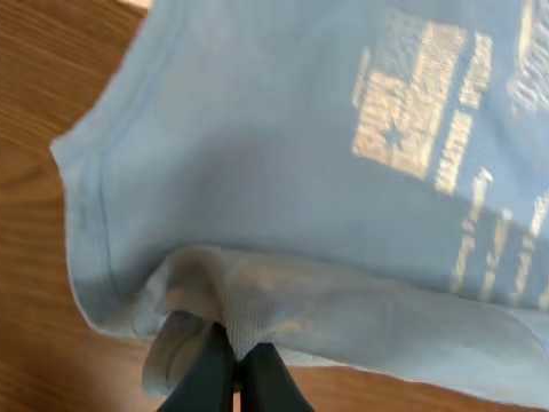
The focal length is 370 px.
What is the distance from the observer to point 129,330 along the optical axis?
21.7 cm

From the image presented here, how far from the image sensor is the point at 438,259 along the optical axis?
243 mm

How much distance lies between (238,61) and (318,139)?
6.7cm

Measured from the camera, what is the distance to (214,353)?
7.3cm

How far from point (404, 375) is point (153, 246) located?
17.3cm

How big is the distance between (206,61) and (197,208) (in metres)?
0.09

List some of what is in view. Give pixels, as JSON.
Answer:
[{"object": "cloth", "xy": [251, 309]}]

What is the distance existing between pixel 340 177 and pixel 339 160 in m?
0.01

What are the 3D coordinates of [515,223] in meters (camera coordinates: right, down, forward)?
(0.152, 0.011, 0.249)

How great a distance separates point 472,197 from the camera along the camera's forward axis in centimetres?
24.5

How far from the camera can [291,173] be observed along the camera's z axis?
0.23 metres

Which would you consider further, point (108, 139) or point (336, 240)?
point (336, 240)

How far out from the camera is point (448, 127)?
0.787 ft

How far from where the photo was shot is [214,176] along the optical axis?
0.22 metres

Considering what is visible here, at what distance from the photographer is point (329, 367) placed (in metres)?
0.24

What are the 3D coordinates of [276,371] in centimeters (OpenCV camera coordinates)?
(0.0, 3.0, 6.7)

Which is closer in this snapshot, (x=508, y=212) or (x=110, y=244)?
(x=110, y=244)
